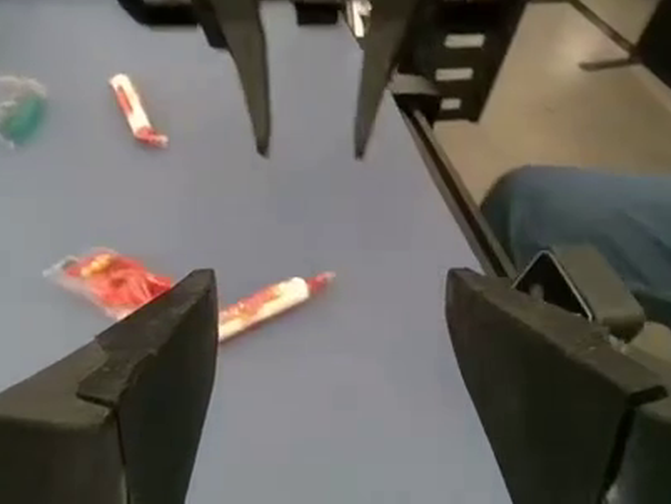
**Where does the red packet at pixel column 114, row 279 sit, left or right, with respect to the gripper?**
Left

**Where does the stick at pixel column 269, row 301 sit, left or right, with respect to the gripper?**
Left

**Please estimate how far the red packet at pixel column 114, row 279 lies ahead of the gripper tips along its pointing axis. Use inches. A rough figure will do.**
6 in

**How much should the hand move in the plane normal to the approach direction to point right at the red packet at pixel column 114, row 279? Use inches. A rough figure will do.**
Left 4 in / down 3 in

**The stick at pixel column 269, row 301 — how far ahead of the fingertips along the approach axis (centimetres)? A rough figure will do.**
13 cm

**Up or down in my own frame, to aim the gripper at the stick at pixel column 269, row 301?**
Down

